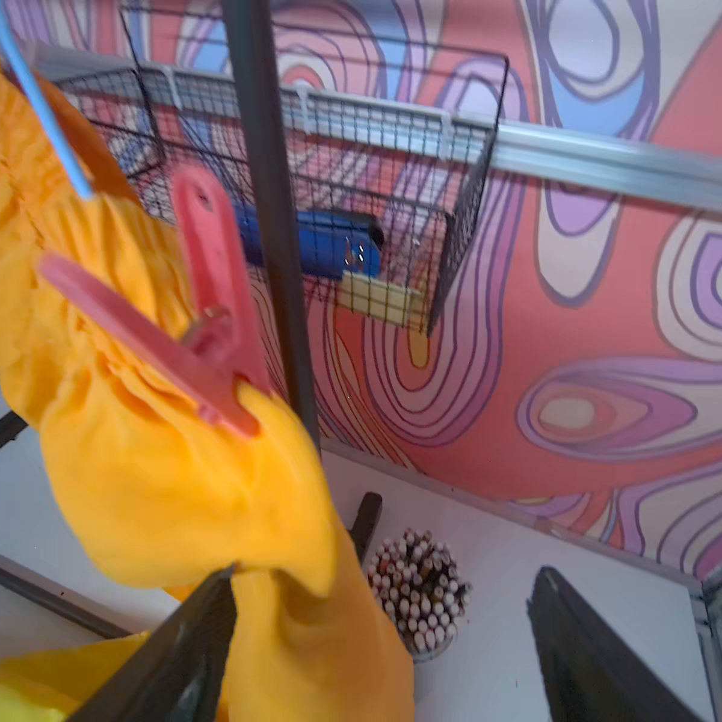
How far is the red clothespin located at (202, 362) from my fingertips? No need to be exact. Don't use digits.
six centimetres
